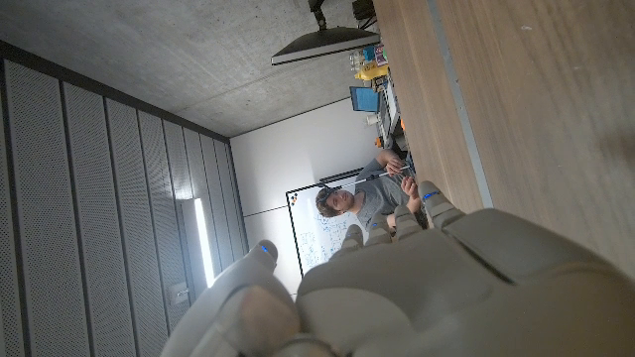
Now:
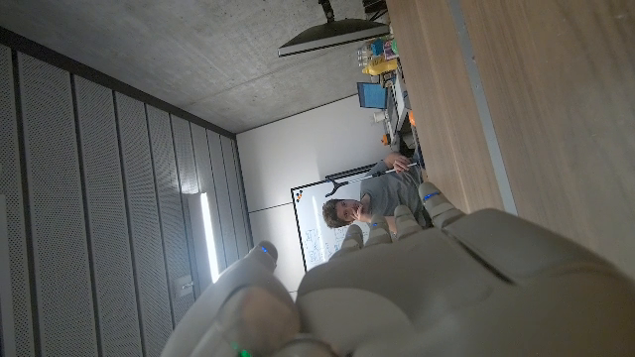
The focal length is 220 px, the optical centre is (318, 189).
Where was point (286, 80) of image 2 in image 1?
[279, 85]
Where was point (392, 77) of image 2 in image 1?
[384, 82]
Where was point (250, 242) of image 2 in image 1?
[245, 246]
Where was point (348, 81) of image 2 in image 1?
[341, 85]
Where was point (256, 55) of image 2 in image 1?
[249, 60]
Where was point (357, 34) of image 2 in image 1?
[349, 43]
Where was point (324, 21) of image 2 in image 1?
[316, 28]
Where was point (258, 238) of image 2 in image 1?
[254, 241]
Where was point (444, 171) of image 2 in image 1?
[434, 181]
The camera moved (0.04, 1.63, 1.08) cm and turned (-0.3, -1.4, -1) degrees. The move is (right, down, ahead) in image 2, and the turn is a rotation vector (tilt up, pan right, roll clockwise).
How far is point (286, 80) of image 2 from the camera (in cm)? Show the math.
In image 1: (279, 85)
Lens distortion: small, but non-square pixels can throw off triangulation
Depth ≈ 178.1 cm
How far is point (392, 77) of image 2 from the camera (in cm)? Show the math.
In image 1: (384, 82)
Lens distortion: small, but non-square pixels can throw off triangulation
Depth ≈ 133.4 cm
